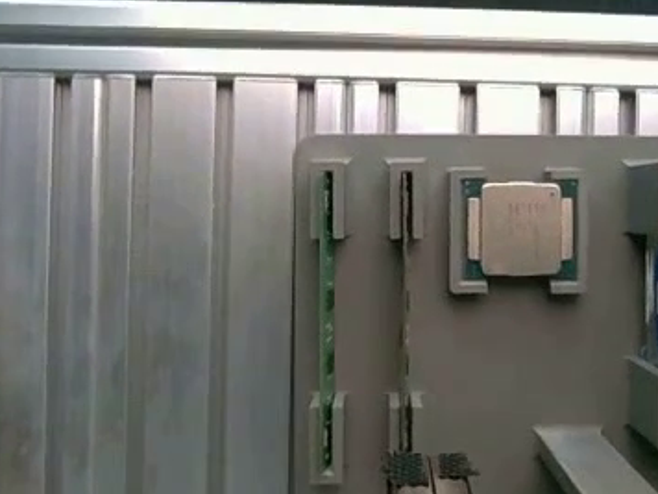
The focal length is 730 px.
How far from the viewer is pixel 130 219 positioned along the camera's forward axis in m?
0.37

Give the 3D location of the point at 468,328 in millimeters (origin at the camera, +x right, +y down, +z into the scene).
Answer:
(67, 39, 349)

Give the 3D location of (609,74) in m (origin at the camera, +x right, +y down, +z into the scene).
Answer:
(0.140, -0.086, 0.347)

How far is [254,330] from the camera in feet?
1.19

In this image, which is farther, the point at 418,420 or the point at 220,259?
the point at 220,259

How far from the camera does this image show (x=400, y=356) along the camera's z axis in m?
0.35

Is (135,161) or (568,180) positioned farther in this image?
(135,161)

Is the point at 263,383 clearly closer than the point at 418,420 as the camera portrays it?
No

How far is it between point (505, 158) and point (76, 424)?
0.806ft

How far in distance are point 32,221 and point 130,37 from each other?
101 millimetres

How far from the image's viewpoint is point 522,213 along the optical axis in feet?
1.09

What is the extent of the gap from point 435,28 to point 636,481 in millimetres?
223

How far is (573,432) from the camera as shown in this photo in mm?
348

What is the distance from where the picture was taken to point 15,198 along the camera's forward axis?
1.205 feet

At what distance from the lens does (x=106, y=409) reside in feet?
1.22

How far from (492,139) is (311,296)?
0.12 meters

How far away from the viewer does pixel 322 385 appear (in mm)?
335

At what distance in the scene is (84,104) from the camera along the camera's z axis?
14.29 inches

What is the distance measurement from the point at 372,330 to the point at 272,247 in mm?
63

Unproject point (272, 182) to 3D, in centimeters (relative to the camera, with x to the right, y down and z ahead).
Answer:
(-2.7, -3.2, 35.9)

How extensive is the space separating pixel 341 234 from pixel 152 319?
10.7 cm
